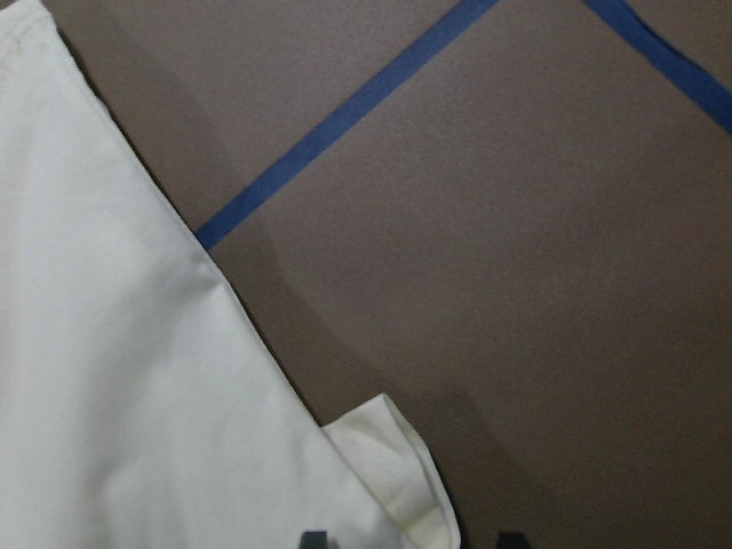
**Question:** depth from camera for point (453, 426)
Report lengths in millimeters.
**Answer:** 174 mm

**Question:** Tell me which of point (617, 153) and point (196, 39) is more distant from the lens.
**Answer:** point (196, 39)

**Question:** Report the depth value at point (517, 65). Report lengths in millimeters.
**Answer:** 188 mm

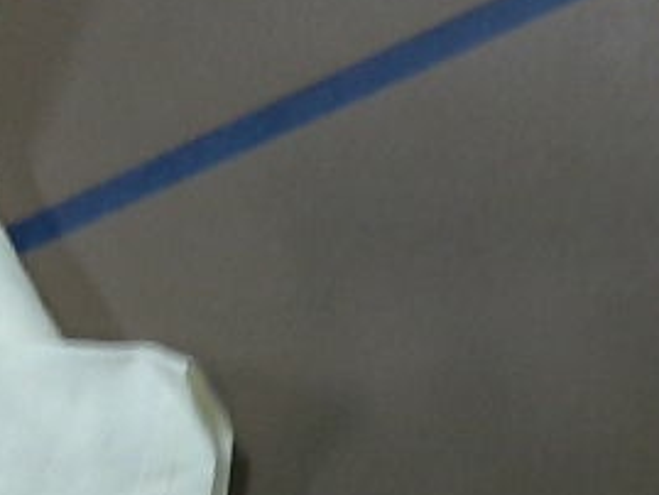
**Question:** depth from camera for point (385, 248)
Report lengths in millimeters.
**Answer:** 280 mm

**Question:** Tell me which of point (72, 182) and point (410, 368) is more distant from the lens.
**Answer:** point (72, 182)

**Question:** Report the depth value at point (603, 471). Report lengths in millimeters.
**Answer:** 243 mm

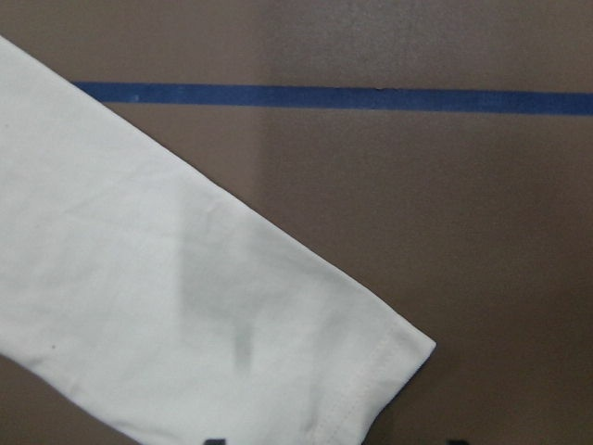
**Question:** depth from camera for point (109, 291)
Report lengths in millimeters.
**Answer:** 209 mm

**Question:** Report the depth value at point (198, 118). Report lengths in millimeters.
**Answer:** 209 mm

